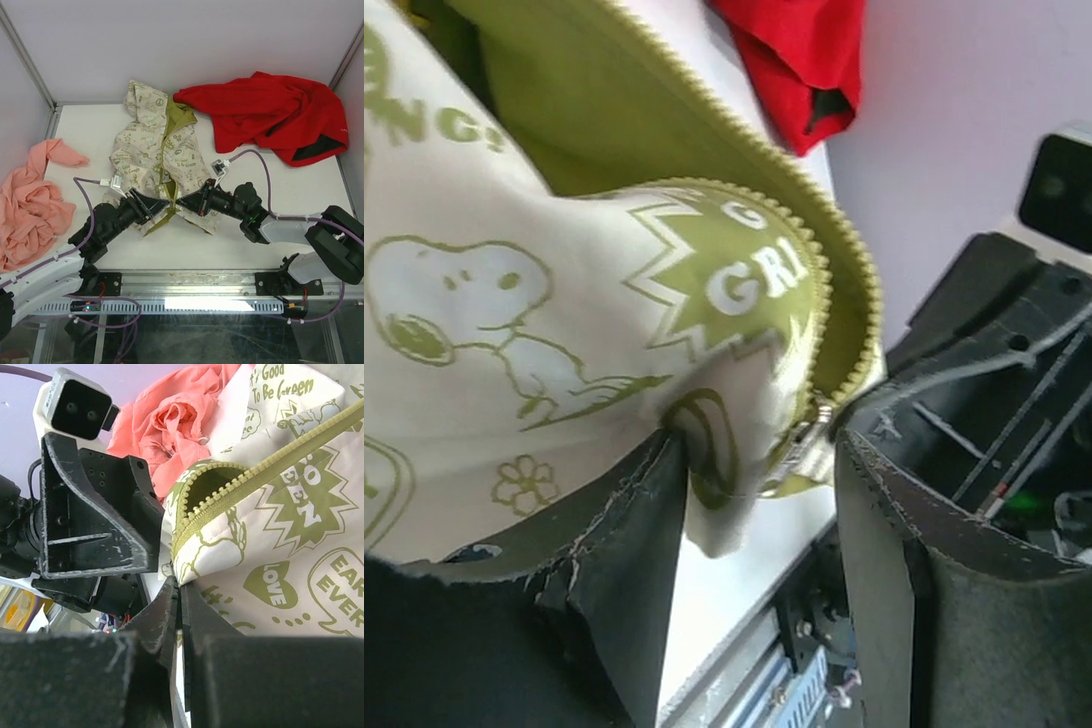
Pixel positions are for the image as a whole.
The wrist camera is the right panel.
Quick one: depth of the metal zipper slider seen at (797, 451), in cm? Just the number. 16.3
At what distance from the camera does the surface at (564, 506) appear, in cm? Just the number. 9.4
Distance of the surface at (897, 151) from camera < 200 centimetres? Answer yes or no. Yes
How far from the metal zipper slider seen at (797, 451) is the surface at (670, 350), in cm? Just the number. 5.8
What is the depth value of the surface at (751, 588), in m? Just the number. 0.423
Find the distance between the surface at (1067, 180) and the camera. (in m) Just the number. 0.228
